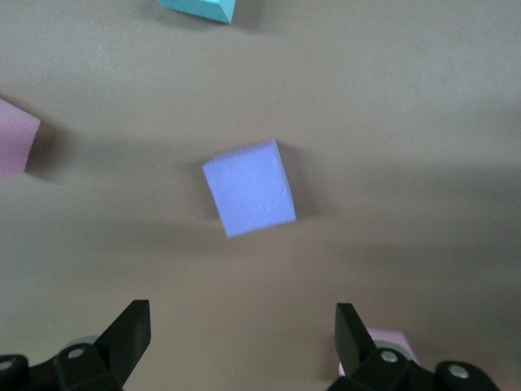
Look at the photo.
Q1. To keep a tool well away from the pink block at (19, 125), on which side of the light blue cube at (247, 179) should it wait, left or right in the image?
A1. Right

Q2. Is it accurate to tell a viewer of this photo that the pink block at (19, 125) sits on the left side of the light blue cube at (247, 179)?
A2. Yes

